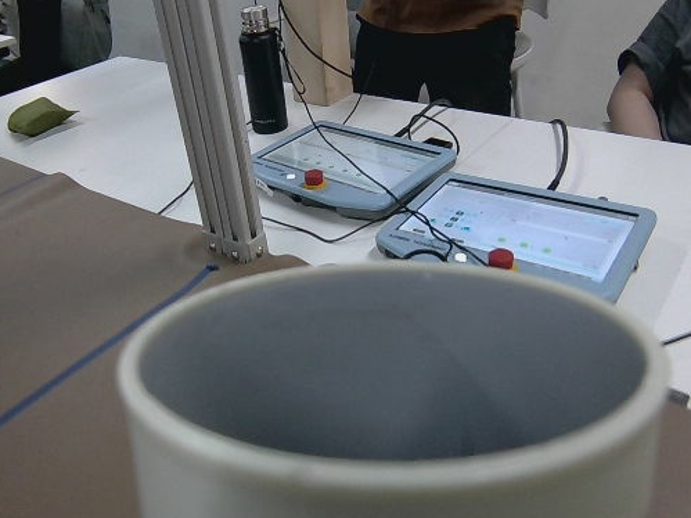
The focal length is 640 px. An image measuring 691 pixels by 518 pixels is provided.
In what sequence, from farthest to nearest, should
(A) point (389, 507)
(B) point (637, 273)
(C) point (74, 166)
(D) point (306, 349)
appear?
(C) point (74, 166), (B) point (637, 273), (D) point (306, 349), (A) point (389, 507)

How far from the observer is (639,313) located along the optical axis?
708 millimetres

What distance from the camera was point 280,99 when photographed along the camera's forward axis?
1214mm

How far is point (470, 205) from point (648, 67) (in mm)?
714

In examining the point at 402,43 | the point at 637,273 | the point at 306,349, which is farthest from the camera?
the point at 402,43

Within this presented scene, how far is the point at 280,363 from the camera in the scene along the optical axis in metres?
0.142

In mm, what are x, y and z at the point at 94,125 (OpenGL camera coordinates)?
(-533, 285, -1346)

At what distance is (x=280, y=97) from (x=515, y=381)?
113.0 cm

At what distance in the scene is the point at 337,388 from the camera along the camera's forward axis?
147 millimetres

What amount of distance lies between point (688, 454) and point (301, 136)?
0.840 metres

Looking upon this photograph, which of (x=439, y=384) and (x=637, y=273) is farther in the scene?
(x=637, y=273)

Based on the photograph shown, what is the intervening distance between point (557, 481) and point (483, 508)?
13 millimetres

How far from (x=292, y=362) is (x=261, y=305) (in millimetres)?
16

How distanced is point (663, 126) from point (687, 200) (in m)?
0.503

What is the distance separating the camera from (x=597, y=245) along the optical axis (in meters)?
0.774

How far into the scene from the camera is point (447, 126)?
3.890 ft

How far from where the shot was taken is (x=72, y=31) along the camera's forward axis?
2.526 metres

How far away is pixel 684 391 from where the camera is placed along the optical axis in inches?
23.85

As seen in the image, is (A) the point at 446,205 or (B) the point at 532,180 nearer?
(A) the point at 446,205

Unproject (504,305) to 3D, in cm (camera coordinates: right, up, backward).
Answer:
(3.5, -1.0, -14.2)

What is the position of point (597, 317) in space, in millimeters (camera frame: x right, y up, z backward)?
(55, -13, -142)

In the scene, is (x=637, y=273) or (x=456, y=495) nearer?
(x=456, y=495)

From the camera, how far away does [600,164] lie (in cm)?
101.4
